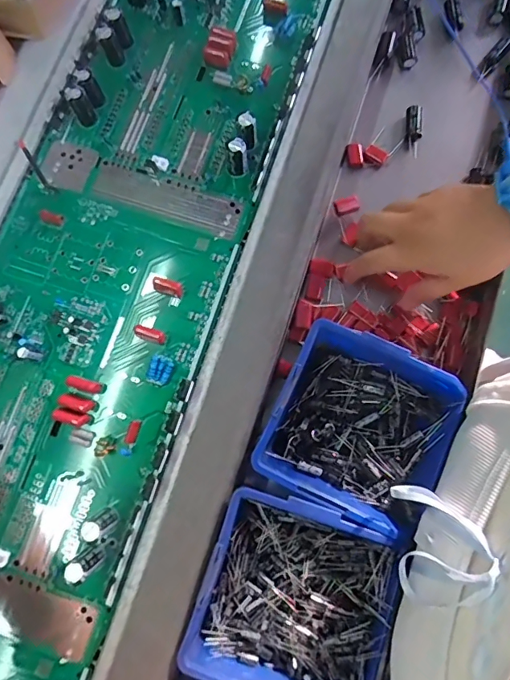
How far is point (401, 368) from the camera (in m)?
0.32
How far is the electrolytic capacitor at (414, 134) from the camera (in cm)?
42.3
